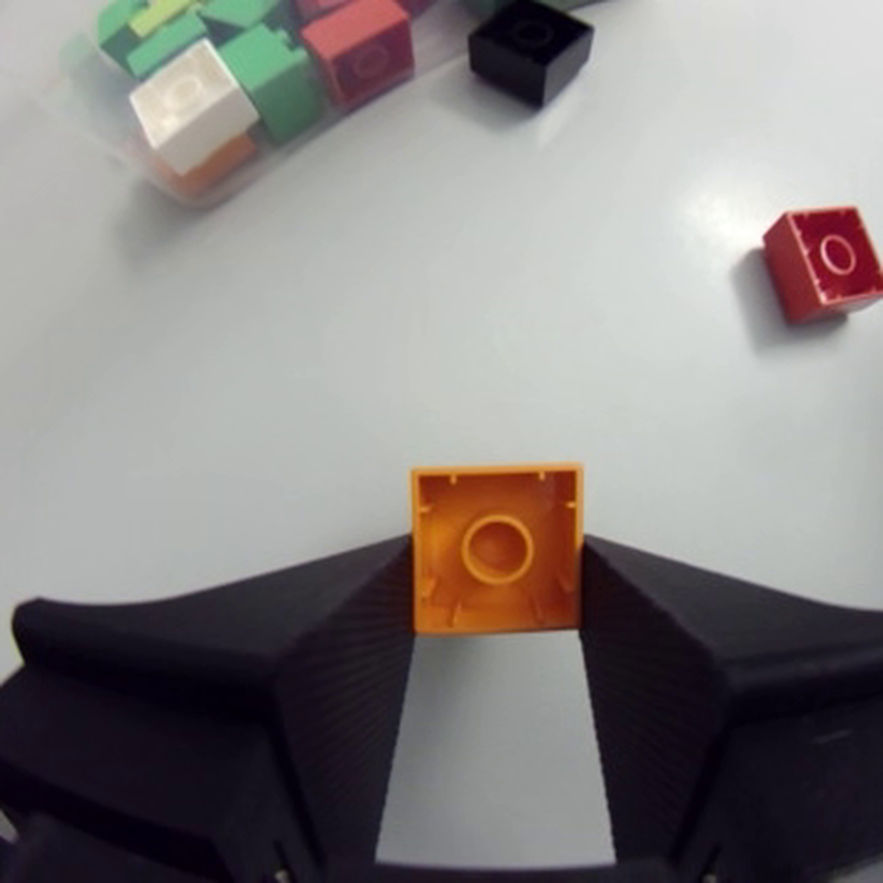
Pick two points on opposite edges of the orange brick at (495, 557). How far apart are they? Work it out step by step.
Real span ≈ 3.1 cm
Edge pixels: (495, 467), (495, 631)
Span in pixels = 631 − 467 = 164 px
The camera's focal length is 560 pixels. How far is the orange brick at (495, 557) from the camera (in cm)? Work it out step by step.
Distance = focal length × real span / span in pixels = 560 × 3.1 / 164 = 10.6 cm
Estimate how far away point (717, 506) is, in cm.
15.1
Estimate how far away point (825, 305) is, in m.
0.14
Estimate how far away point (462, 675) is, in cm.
14.3
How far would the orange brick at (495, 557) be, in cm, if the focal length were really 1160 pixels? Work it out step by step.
Distance = focal length × real span / span in pixels = 1160 × 3.1 / 164 = 21.9 cm
